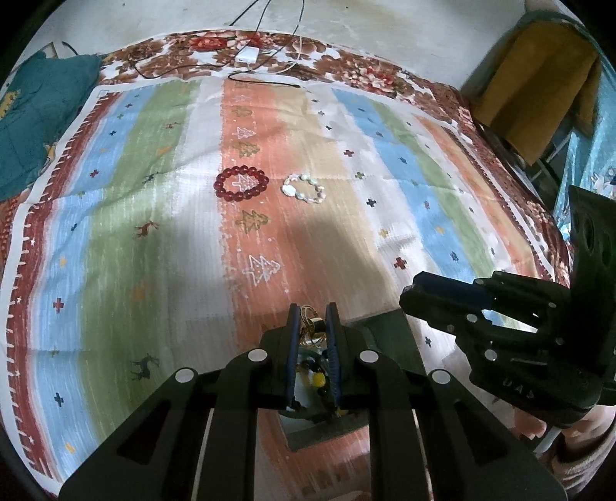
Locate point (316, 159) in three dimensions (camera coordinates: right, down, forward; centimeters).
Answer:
(0.7, -16.4, 38.5)

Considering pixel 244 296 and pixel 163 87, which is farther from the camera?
pixel 163 87

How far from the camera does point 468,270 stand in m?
0.374

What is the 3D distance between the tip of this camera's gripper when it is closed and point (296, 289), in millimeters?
133

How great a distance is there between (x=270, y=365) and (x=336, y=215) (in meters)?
0.283

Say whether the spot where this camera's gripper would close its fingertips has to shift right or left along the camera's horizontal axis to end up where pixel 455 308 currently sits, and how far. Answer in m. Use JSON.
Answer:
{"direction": "right", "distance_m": 0.083}

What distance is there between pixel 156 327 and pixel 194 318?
43 mm

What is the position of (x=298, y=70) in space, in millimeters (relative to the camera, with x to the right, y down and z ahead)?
(-45, -585, 586)

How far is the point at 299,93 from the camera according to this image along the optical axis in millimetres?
510

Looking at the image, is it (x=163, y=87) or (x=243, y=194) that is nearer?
(x=243, y=194)

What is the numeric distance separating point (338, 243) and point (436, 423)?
27.3 centimetres

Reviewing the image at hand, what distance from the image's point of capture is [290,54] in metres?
0.609

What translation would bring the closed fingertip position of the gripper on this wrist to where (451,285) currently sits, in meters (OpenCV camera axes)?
(0.093, -0.014, 0.008)

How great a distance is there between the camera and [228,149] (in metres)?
0.326

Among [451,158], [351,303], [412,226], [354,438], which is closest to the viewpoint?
[354,438]

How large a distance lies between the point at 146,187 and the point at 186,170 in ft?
0.210

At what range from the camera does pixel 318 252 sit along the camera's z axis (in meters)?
0.298

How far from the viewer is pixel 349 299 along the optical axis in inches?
10.88

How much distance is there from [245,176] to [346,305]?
0.749ft

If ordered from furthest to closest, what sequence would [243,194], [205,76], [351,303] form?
[205,76]
[243,194]
[351,303]

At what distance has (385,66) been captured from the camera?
30.36 inches

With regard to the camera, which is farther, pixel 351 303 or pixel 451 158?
pixel 451 158

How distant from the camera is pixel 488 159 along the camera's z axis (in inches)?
31.24

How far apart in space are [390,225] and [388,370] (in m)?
0.318

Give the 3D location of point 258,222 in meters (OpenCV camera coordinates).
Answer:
(-0.069, -0.042, 0.294)

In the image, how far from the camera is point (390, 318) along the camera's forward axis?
0.219m

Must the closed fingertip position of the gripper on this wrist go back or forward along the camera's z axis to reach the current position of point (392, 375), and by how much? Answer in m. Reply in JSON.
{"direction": "back", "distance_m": 0.063}
